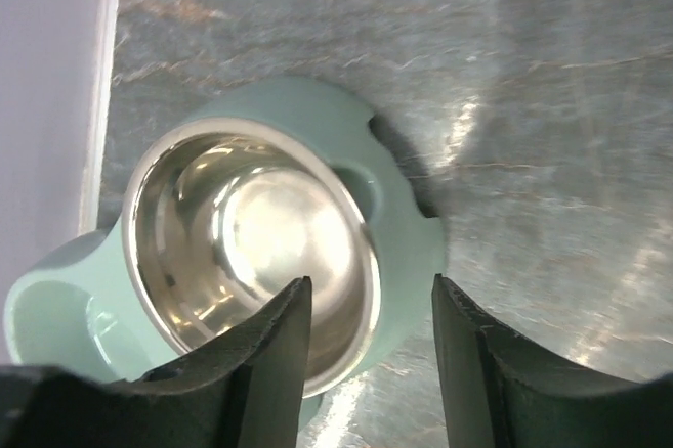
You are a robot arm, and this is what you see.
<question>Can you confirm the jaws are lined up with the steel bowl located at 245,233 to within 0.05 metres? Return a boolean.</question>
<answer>false</answer>
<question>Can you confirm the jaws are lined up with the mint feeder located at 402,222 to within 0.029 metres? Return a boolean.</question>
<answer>true</answer>
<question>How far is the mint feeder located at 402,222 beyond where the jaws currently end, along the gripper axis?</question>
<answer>0.040 metres</answer>
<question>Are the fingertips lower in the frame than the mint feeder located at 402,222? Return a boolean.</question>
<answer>true</answer>
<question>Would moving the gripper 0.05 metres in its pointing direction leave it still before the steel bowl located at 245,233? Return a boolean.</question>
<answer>true</answer>
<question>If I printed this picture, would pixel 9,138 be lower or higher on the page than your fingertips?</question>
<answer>higher</answer>
